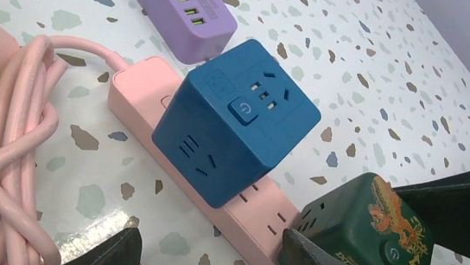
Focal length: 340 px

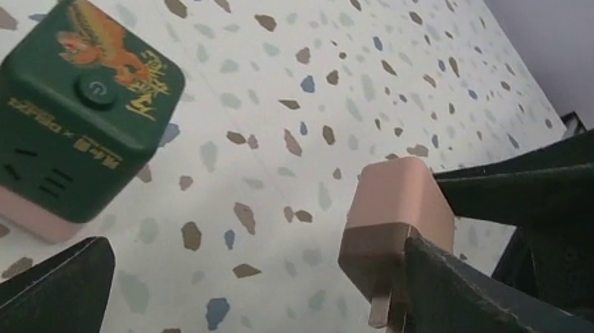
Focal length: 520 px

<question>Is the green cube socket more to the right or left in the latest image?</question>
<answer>left</answer>
